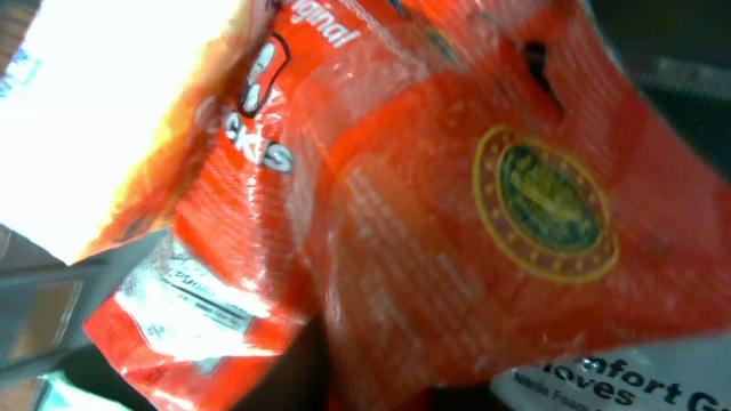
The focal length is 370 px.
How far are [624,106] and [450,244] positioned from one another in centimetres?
5.0

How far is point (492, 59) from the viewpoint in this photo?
0.254 feet

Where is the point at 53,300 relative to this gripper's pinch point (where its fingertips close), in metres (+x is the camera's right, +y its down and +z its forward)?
(-0.094, -0.005, 0.015)

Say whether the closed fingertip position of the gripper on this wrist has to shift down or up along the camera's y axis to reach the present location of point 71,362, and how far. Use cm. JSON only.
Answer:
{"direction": "down", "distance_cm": 2.0}

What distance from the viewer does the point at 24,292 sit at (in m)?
0.10

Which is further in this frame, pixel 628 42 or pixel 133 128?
pixel 628 42

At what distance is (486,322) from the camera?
0.07m

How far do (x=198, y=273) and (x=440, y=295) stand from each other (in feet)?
0.18

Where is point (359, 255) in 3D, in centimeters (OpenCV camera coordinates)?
(-0.2, 1.0, 7.3)

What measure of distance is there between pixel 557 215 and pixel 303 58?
6.0cm

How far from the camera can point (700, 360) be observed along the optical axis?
8.6 centimetres

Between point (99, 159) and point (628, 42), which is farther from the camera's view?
point (628, 42)

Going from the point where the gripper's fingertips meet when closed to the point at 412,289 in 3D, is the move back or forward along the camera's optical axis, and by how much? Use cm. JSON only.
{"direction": "back", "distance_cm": 2.3}

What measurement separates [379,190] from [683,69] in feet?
0.25

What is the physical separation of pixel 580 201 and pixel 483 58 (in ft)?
0.12

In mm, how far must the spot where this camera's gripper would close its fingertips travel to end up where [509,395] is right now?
42

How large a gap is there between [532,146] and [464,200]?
19 millimetres

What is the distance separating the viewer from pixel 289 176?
7.8 centimetres

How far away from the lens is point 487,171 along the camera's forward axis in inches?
2.89

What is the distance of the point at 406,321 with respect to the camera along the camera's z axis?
0.07 m

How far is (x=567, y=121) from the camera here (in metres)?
0.08

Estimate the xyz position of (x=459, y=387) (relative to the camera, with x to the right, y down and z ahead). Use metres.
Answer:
(0.015, 0.030, 0.060)

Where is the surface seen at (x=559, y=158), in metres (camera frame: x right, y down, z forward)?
(0.039, -0.010, 0.076)

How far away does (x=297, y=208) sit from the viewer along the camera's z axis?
7.8cm
